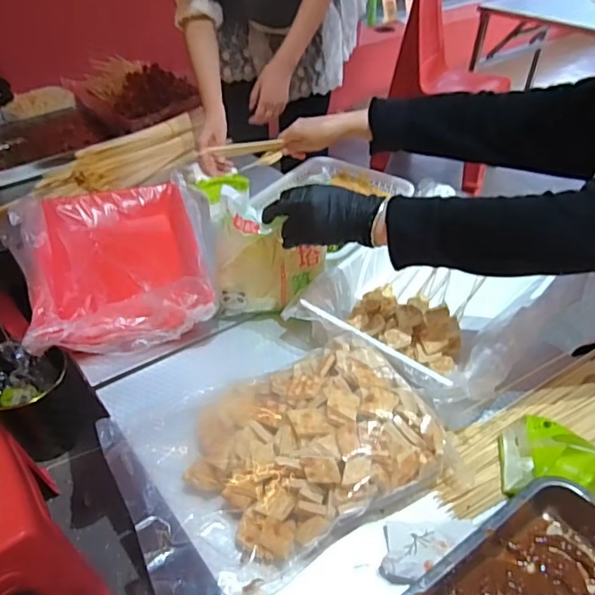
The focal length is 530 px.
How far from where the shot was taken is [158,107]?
1415mm

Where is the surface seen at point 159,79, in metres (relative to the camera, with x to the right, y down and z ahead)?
(-0.364, -0.540, 1.410)

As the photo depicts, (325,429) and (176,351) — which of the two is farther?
(176,351)

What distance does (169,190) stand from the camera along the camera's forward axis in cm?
104.0

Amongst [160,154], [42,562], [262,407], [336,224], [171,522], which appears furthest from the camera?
[160,154]

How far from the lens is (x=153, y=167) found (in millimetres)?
1201

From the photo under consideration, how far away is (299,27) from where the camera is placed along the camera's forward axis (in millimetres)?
1229

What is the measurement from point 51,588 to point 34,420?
0.478 m

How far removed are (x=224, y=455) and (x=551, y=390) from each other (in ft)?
1.512

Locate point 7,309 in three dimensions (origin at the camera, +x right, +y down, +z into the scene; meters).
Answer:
(-0.709, 0.036, 1.230)

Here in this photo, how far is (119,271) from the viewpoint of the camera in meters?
0.897

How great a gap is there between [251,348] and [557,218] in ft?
1.419

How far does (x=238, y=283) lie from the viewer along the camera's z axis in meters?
0.786

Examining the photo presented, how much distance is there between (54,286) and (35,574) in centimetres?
47.1

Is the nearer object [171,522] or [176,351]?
[171,522]

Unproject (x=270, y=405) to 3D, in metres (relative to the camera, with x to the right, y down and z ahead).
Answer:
(-0.036, 0.131, 0.606)

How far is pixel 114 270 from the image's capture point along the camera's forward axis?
35.53 inches

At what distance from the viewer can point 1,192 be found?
1.165 metres

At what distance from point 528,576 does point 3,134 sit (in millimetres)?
1466

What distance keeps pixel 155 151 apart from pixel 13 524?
830 millimetres

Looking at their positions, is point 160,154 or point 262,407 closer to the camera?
point 262,407

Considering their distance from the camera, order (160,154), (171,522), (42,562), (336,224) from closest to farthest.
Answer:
(171,522), (336,224), (42,562), (160,154)

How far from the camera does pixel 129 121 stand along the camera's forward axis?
1.357m
